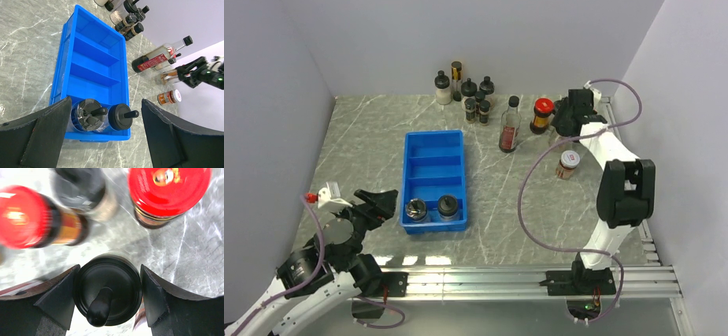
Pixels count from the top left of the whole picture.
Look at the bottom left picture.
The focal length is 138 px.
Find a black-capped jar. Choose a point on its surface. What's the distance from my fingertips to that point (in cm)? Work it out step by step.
Where the fingertips would meet: at (109, 268), depth ≈ 14.9 cm
Black-capped jar: at (106, 290), depth ≈ 11.1 cm
Forward = object depth - fingertip depth = 11.1 - 14.9 = -3.8 cm
Right of the fingertips ≈ -0.1 cm
Down from the fingertips ≈ 1.3 cm
Distance = √(forward² + right² + down²) = √((-3.8)² + (-0.1)² + 1.3²) = 4.0 cm
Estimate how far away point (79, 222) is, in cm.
22.2
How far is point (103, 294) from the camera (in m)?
0.103
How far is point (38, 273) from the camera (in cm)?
29.7
